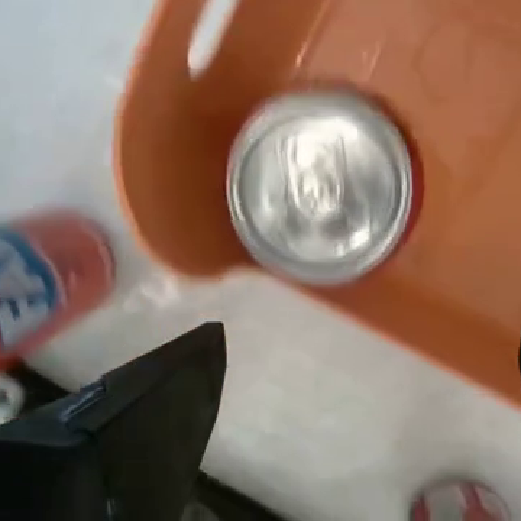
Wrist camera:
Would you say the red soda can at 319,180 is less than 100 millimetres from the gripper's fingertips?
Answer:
yes
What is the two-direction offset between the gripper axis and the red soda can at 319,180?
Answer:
9 millimetres to the left; 31 millimetres up
